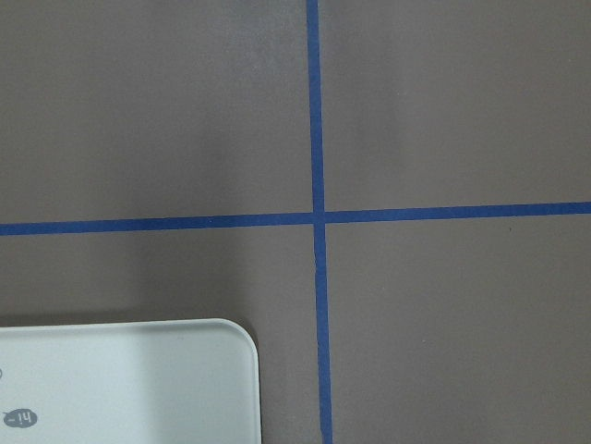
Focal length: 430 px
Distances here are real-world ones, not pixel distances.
### dist the spot at (421, 154) to the spot at (255, 121)? A rough figure will do. Tell me briefly.
Approximately 15 cm.

### Would you say the spot at (60, 37) sits under 17 cm away from the camera?
No

### Not the pixel distance, the real one: how far is the spot at (543, 326) from the spot at (425, 92)? A rough figure will do. Tell me briefly.
approx 23 cm

### Please tell me the depth of the spot at (425, 92) as seen from the camera. A rough figure will do. Tell me briefly.
About 37 cm from the camera.

### If I'm looking through this camera, how far away is the spot at (421, 154)? A rough figure will do. Tell me briefly.
Somewhere near 37 cm.

### Find the distance between the spot at (78, 248) and the camera. A rough figure will do. Tell me briefly.
Looks like 36 cm.

### What distance is the spot at (543, 326) from the camera at? A rough figure will do. Tell me briefly.
Around 37 cm.

### Looking at this photo, what's the depth of the spot at (255, 121)? A rough figure will do. Tell me briefly.
37 cm or so.

